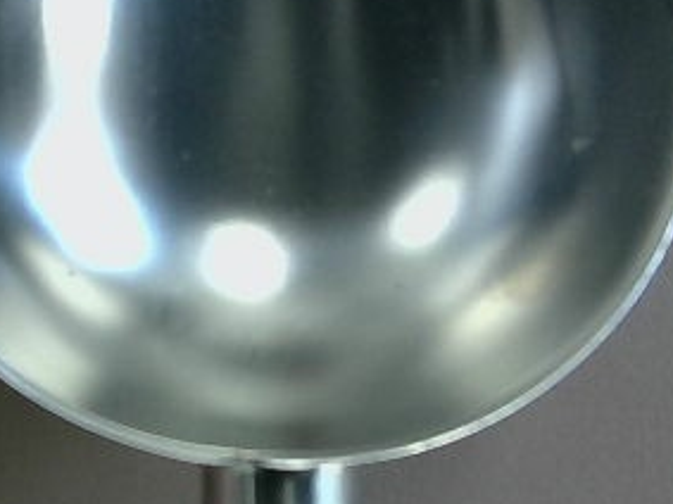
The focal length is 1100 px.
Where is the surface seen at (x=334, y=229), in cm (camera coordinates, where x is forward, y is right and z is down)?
(13.5, 0.0, -0.3)

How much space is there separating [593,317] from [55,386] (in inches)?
2.34

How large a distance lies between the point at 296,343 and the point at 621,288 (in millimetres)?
36

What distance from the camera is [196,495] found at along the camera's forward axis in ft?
0.57

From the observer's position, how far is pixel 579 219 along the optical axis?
0.438 ft

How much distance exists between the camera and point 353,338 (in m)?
0.13

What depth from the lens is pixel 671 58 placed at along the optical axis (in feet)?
0.44

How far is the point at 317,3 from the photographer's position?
5.50 inches

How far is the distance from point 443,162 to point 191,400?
4.3 centimetres

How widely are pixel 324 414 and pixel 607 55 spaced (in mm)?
55

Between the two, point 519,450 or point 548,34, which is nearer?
point 548,34

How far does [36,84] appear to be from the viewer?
0.424ft

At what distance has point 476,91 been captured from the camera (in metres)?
0.14

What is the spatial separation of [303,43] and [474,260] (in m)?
0.03

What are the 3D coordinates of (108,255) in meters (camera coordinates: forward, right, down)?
(0.129, -0.027, 0.000)

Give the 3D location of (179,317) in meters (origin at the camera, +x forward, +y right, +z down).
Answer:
(0.128, -0.018, 0.008)

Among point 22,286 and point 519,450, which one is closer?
point 22,286

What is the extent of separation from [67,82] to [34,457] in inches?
2.66

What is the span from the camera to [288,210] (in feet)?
0.44

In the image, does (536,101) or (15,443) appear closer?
(536,101)

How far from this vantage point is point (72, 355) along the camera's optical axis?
0.12 metres
